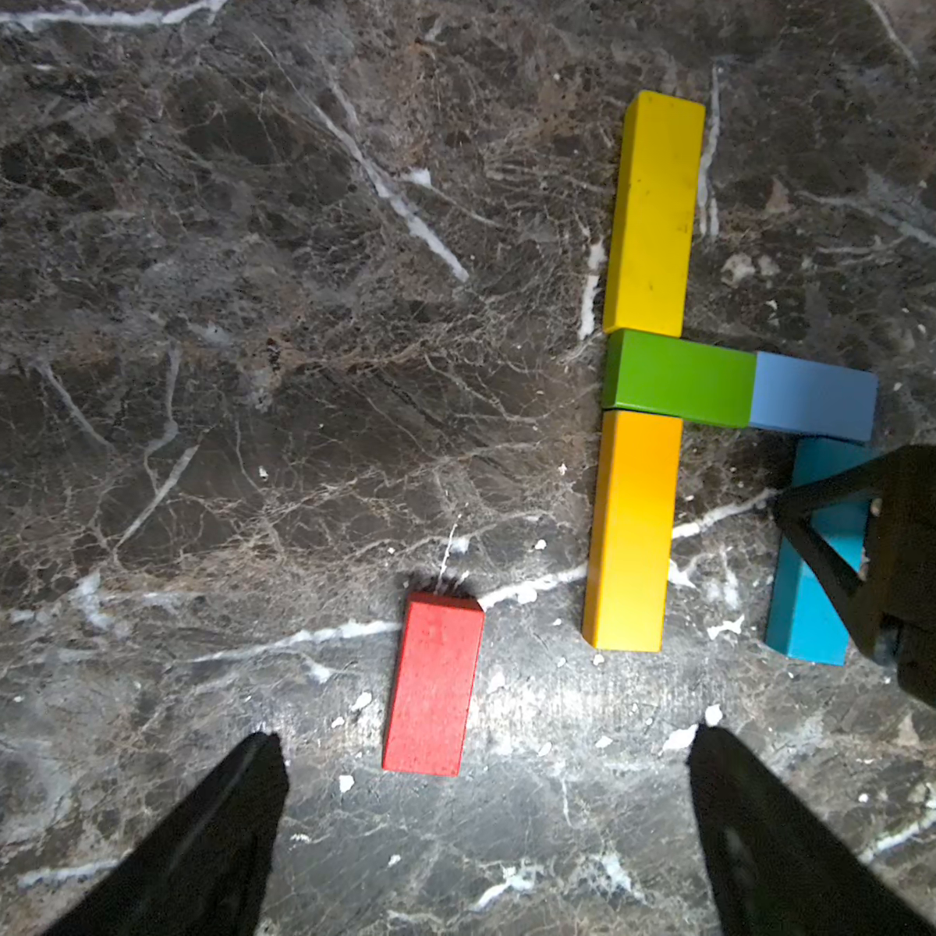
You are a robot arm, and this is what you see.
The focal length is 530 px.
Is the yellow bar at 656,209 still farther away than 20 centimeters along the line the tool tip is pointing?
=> Nope
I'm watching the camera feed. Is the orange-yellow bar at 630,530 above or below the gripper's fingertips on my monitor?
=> Above
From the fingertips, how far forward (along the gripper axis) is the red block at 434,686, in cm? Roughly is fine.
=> Roughly 8 centimeters
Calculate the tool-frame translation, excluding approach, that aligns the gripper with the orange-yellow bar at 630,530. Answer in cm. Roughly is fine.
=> 6 centimeters to the right; 3 centimeters down
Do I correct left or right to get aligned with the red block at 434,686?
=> Left
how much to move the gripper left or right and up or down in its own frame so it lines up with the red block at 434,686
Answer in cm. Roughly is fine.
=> 2 centimeters to the left; 8 centimeters down
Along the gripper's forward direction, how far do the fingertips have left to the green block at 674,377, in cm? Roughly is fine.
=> Roughly 14 centimeters
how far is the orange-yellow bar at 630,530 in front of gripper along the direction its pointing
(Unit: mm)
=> Roughly 114 millimeters
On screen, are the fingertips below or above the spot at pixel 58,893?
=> Above
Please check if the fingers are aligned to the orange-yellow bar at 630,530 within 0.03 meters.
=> Nope
